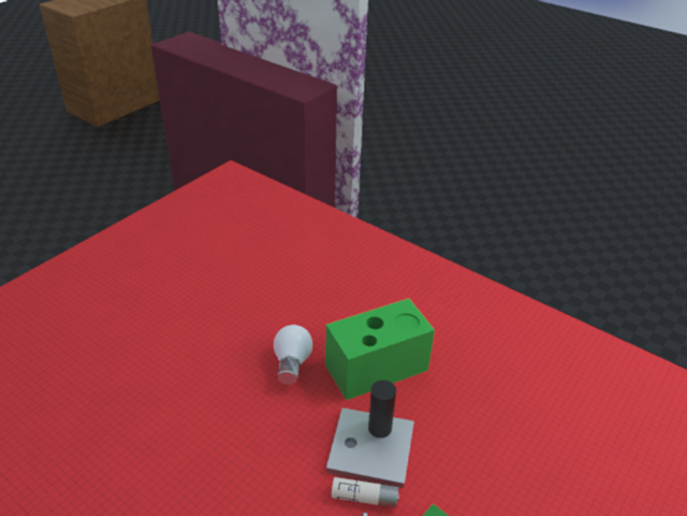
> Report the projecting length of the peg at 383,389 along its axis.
7cm
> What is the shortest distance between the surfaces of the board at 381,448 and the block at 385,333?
2cm
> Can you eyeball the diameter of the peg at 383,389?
3cm
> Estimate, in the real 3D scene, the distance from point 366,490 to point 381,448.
6cm
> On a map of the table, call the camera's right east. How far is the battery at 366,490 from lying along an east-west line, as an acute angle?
9°
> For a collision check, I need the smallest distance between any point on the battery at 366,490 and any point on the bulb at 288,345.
14cm
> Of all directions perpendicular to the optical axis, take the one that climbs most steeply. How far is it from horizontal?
51°
